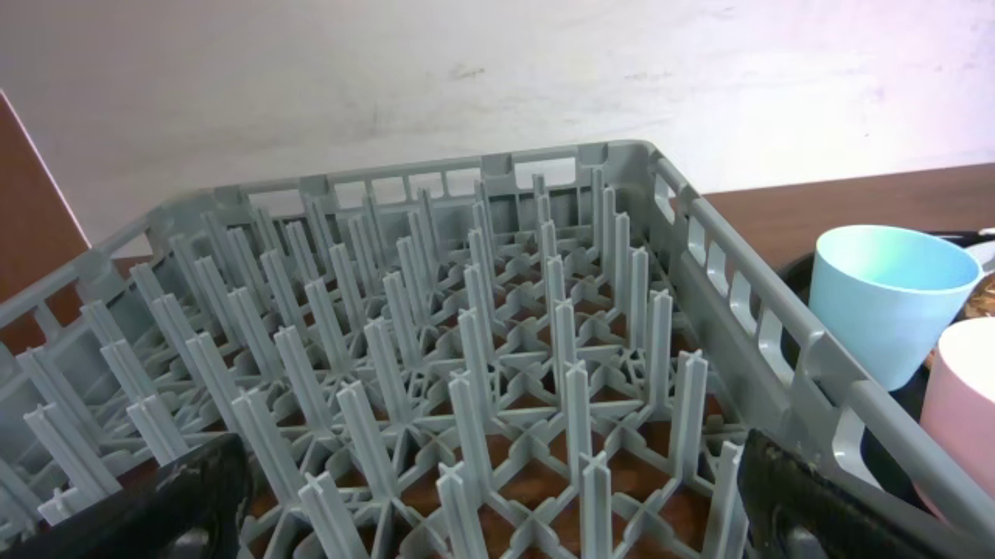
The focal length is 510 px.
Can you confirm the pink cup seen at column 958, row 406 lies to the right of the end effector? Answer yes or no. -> Yes
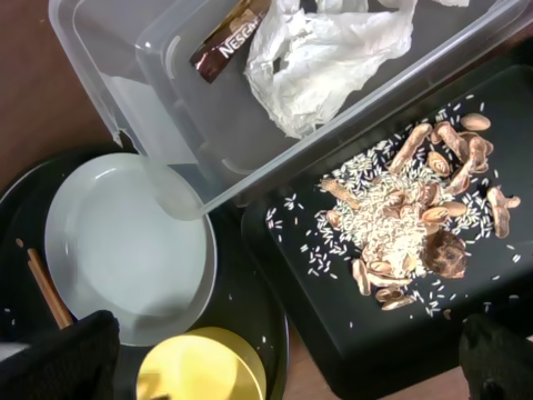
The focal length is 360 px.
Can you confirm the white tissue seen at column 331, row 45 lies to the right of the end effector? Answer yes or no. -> Yes
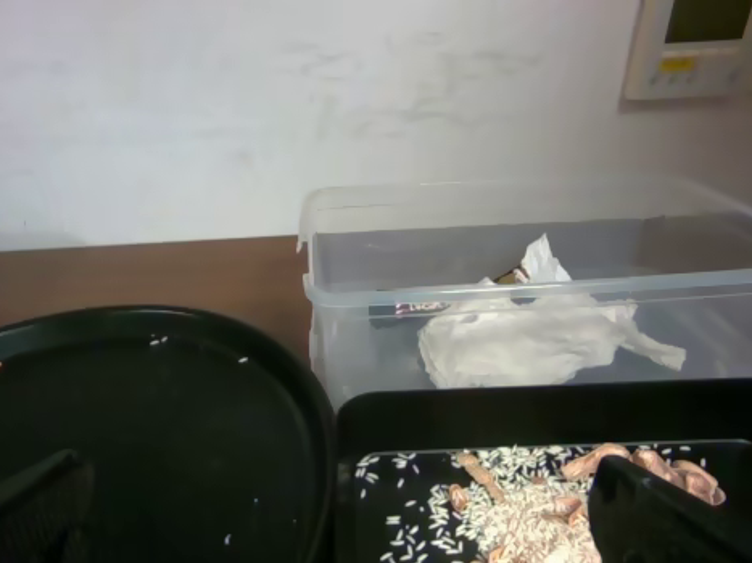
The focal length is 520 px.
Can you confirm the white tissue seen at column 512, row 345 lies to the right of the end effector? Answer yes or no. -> Yes
